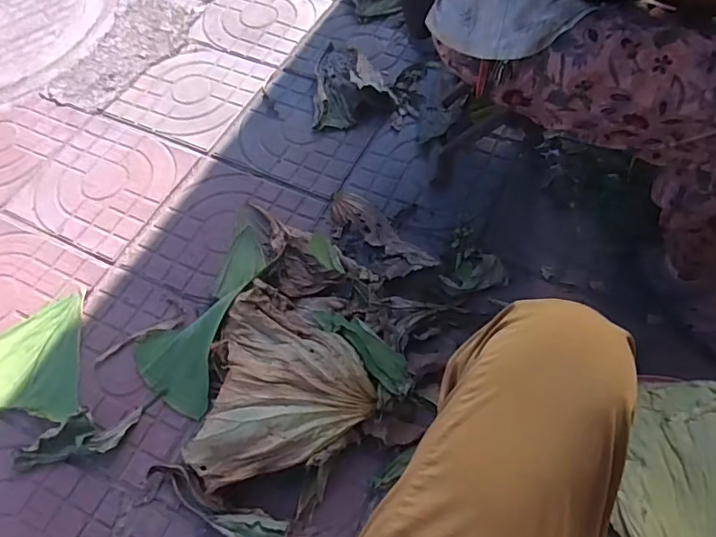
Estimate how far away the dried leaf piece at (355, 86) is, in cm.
119.0
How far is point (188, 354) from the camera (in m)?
0.800
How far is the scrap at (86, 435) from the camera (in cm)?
80.6
